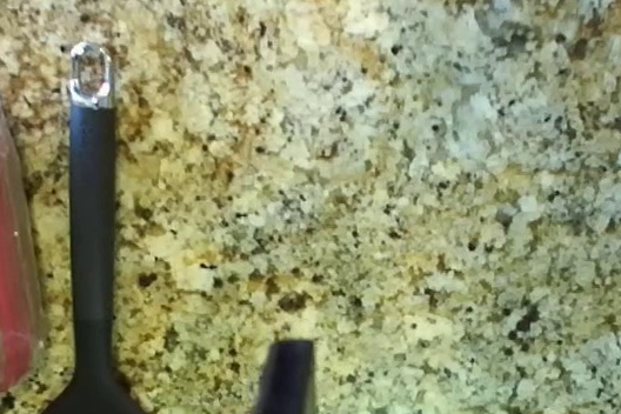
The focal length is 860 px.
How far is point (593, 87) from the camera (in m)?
0.429
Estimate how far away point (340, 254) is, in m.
0.458
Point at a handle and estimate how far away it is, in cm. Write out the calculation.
Location: (94, 117)
Opposite edges: (92, 44), (95, 366)
Apparent size = √((95 - 92)² + (366 - 44)²) = 322 px
Physical size ≈ 16.7 cm
Depth = focal length × physical size / apparent size = 860 × 16.7 / 322 = 44.6 cm
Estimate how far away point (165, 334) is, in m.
0.473
